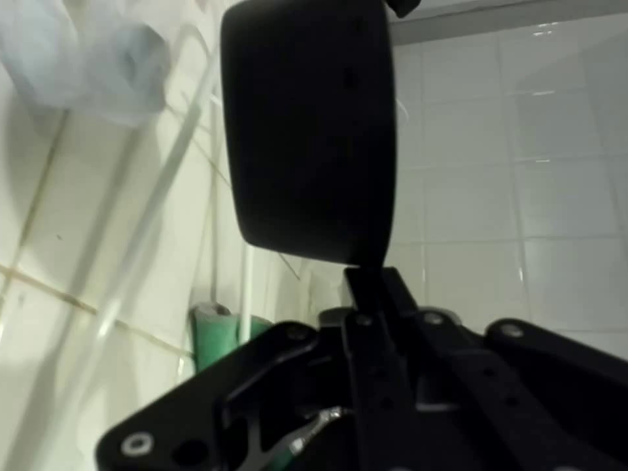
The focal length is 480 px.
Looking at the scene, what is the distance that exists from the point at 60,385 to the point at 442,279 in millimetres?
490

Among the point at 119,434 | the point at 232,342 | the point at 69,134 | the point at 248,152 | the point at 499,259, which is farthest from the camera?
the point at 499,259

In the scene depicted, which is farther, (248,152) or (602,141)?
(602,141)

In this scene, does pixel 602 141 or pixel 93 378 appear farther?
pixel 602 141

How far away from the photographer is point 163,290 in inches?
9.24

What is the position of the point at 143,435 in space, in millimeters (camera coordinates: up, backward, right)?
(-36, -85, -31)

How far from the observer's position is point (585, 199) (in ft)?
1.94

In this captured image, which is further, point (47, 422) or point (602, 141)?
point (602, 141)

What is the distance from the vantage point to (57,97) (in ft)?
0.53

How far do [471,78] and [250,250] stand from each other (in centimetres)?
51.7

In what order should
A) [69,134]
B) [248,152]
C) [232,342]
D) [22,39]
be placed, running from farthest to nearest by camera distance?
[232,342] → [69,134] → [22,39] → [248,152]

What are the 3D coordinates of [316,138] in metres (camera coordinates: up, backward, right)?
(0.024, -0.121, 0.001)

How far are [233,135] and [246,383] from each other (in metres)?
0.06

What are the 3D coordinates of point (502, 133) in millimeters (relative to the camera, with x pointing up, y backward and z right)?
(137, -657, 251)

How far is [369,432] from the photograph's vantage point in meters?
0.08

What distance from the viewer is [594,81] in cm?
65.9

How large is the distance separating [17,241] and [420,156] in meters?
0.59

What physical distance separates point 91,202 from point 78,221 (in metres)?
0.01

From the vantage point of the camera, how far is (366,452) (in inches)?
2.91

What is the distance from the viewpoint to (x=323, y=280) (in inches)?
20.15

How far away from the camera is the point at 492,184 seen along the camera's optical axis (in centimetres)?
62.7

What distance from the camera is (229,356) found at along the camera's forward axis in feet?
0.36

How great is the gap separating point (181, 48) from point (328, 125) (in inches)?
6.92
